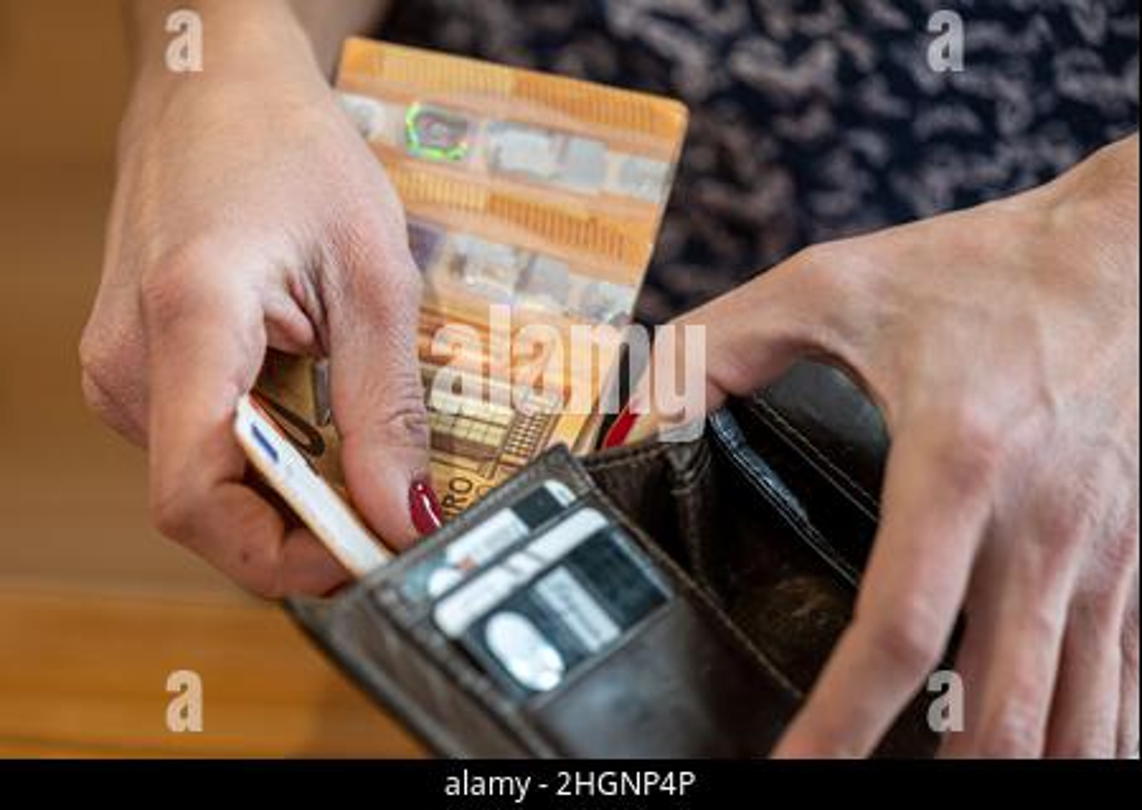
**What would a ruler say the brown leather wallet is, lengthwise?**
9.9cm.

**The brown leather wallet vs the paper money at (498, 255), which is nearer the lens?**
The brown leather wallet.

